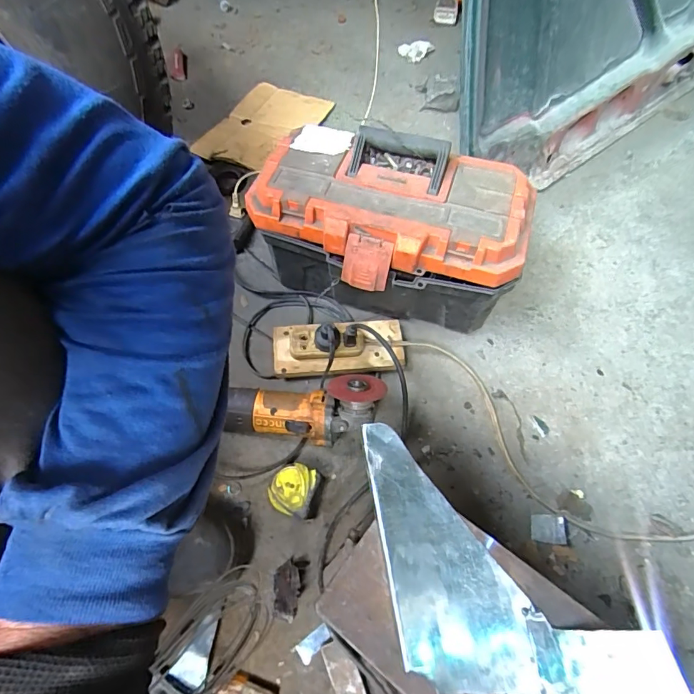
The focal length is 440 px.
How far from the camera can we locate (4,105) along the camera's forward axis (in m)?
0.178

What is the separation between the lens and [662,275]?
78.0 centimetres

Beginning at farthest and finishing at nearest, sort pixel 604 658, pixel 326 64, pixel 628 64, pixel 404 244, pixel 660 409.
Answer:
1. pixel 326 64
2. pixel 628 64
3. pixel 660 409
4. pixel 404 244
5. pixel 604 658

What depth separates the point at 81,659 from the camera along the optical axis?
0.164 m

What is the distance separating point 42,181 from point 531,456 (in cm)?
62.8

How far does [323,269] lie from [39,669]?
57.2 cm

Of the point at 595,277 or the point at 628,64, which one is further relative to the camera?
the point at 628,64

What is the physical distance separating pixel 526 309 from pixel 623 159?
475 mm

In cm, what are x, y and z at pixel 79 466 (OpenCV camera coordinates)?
(-11.5, 5.1, 18.9)

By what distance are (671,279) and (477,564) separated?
0.708 meters

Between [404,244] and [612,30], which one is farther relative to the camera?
[612,30]

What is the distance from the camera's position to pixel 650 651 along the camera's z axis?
0.286m

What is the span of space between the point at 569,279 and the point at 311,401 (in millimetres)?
518

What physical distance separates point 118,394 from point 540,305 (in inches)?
27.64

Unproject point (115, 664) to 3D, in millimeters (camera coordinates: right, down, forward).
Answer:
(-90, 124, 172)

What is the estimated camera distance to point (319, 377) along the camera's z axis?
681 millimetres

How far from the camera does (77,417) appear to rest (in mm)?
200

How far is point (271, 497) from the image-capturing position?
57.6cm

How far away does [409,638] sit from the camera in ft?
1.003

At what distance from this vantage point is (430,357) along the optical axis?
701 mm

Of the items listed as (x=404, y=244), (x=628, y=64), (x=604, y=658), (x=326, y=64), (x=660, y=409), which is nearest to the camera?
(x=604, y=658)

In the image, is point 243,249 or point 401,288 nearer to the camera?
point 401,288

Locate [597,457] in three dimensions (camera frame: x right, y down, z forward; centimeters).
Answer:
(35.5, 15.7, 62.4)
